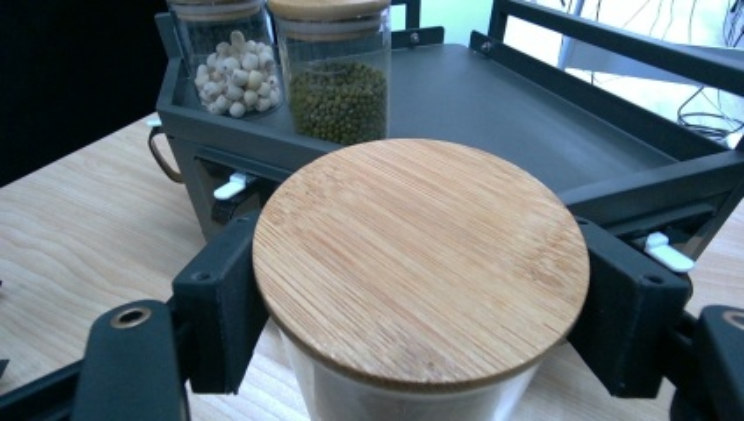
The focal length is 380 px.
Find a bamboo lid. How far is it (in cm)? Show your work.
Position in the image: (422, 260)
Edge pixels: (255, 264), (586, 264)
Size in pixels = 586 - 255 = 331 px
Physical size ≈ 5.3 cm
Distance from the camera = focal length × physical size / size in pixels = 380 × 5.3 / 331 = 6.1 cm
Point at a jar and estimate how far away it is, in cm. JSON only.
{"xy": [332, 30], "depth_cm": 18.9}
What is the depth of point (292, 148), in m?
0.214
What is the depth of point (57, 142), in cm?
107.3
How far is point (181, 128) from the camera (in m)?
0.255
